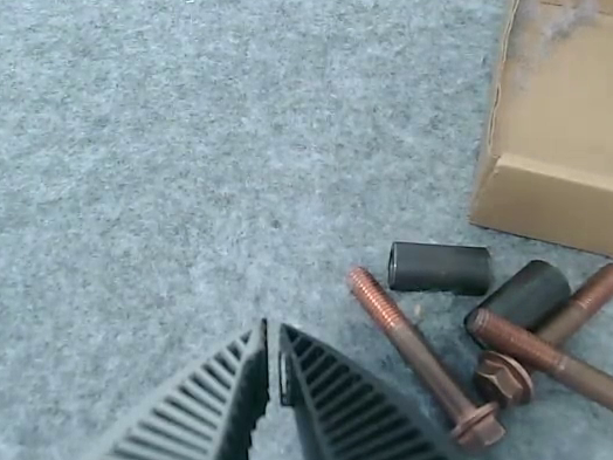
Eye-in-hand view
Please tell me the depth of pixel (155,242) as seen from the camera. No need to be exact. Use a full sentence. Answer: Pixel (155,242) sits 202 mm from the camera.
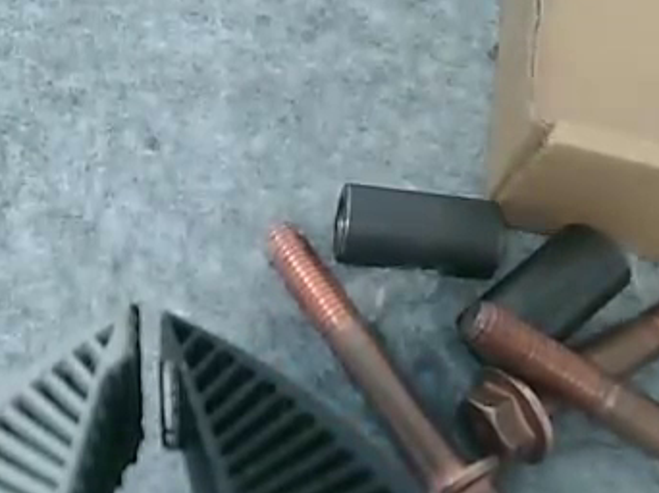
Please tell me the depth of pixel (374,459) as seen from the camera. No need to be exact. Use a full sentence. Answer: Pixel (374,459) sits 101 mm from the camera.
